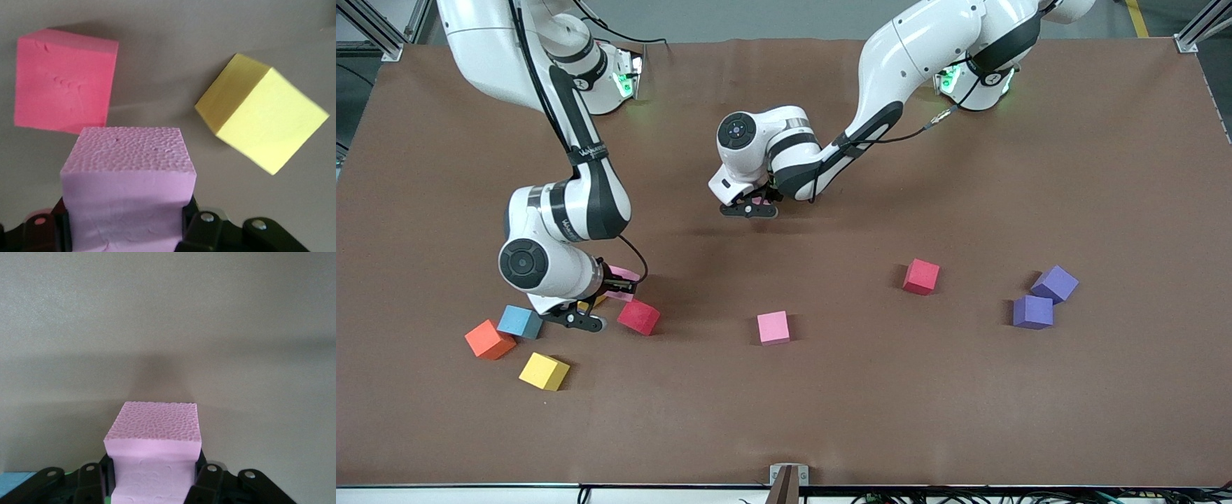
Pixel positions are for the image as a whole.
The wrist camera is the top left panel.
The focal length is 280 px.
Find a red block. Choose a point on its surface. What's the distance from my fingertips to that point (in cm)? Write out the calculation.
Where the fingertips would meet: pixel (129, 191), depth: about 16.4 cm
Red block: pixel (64, 81), depth: about 18.2 cm
Ahead = object depth - fingertip depth = 18.2 - 16.4 = 1.8 cm
Right of the fingertips: about -4.4 cm
Down from the fingertips: about -6.5 cm
Distance = sqrt(ahead^2 + right^2 + down^2) = sqrt(1.8^2 + (-4.4)^2 + (-6.5)^2) = 8.1 cm
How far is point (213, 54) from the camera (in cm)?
24.3
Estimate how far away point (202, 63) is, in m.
0.244
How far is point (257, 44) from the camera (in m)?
0.242
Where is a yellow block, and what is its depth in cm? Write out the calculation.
Location: (262, 112)
Edges: (216, 79), (299, 147)
Span in pixels = sqrt((299 - 216)^2 + (147 - 79)^2) = 107 px
True span: about 8.3 cm
Distance = focal length * true span / span in pixels = 280 * 8.3 / 107 = 21.7 cm
